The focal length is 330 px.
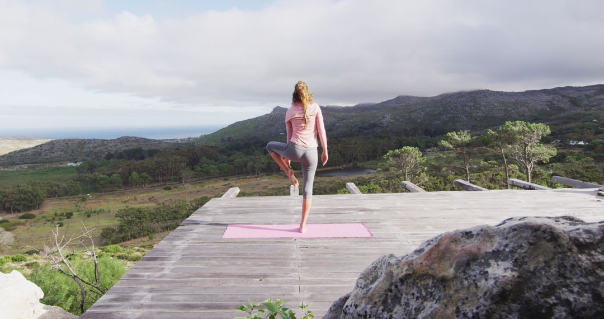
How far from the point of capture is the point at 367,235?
13.9 feet

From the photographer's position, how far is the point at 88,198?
6438 cm

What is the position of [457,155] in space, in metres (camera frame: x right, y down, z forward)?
(15.70, -0.37, 33.06)

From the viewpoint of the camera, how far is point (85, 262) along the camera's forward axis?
17.2 m

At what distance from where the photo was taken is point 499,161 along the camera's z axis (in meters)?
32.5

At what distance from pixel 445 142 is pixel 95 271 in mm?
30759

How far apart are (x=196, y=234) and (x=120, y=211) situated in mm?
48630

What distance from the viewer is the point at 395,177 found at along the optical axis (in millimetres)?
34938

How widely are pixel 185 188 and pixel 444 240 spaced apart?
232 ft

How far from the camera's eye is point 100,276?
1180cm

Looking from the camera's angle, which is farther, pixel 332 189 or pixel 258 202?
pixel 332 189

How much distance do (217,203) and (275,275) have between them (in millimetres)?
3594

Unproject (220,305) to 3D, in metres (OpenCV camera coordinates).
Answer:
(-0.65, 1.16, 2.61)

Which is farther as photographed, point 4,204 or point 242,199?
point 4,204

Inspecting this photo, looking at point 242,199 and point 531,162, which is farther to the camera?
point 531,162

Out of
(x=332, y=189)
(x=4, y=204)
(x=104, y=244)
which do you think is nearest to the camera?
(x=332, y=189)

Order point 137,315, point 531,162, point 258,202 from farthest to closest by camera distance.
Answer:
point 531,162 → point 258,202 → point 137,315

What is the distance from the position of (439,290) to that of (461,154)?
113 feet

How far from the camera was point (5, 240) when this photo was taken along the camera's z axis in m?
35.2

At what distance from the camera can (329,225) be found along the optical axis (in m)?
4.68

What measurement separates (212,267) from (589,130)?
85.4 m

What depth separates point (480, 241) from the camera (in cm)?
122

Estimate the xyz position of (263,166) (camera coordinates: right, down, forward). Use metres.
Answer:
(-9.02, 1.62, 75.88)
